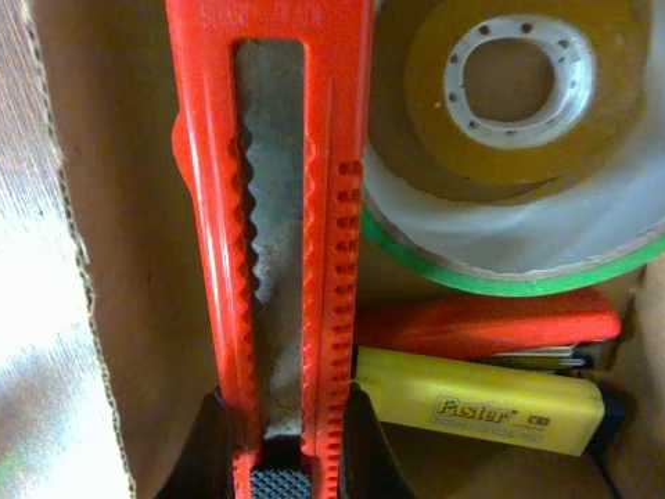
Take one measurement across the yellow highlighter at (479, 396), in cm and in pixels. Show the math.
True size ≈ 2.5 cm
Opposite edges: (473, 437), (484, 365)
Size in pixels = √((484 - 473)² + (437 - 365)²) = 73 px
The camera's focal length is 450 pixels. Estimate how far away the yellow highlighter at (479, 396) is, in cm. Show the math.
Depth = focal length · true size / size in pixels = 450 · 2.5 / 73 = 15.4 cm
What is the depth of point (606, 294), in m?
0.152
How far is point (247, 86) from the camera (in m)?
0.060
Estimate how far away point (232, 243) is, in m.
0.069
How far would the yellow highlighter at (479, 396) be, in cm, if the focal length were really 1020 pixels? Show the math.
Depth = focal length · true size / size in pixels = 1020 · 2.5 / 73 = 34.9 cm
